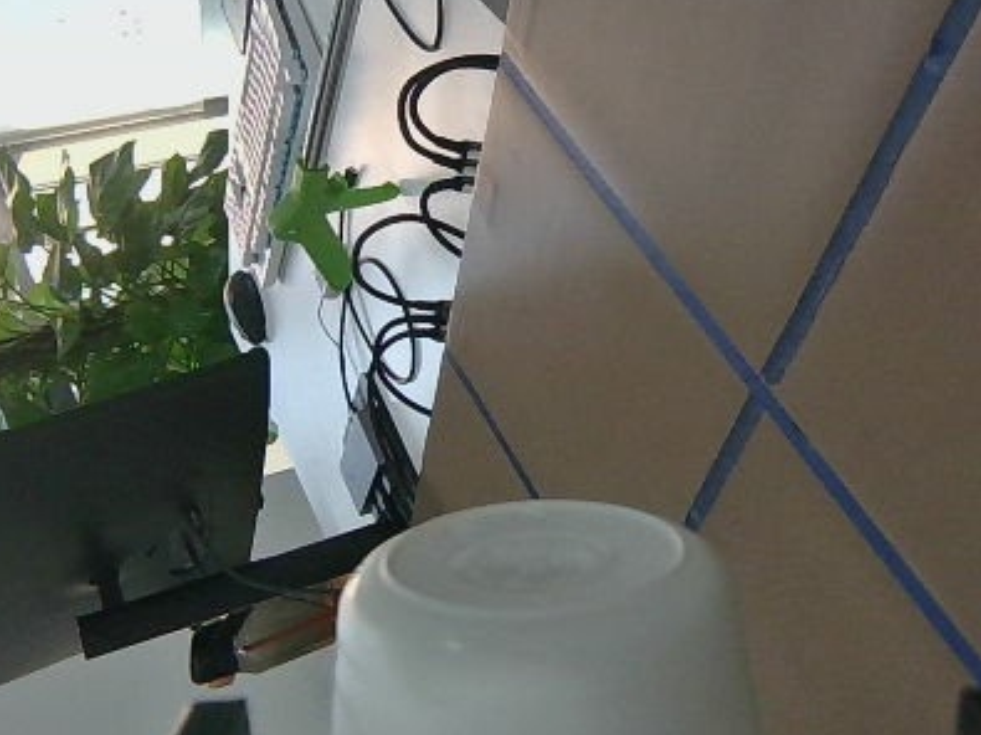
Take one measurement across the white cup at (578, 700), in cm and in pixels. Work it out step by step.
True size: about 5.9 cm
Opposite edges: (334, 700), (753, 700)
Apparent size = 753 - 334 = 419 px
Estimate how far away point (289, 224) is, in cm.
93.3
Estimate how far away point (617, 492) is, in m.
0.621
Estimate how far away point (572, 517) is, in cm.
17.6
